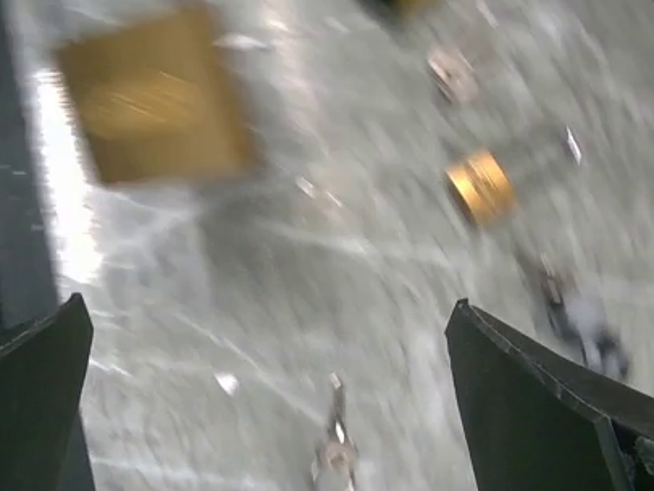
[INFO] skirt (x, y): Skirt not visible.
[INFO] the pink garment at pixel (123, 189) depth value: Not in view.
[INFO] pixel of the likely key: (331, 459)
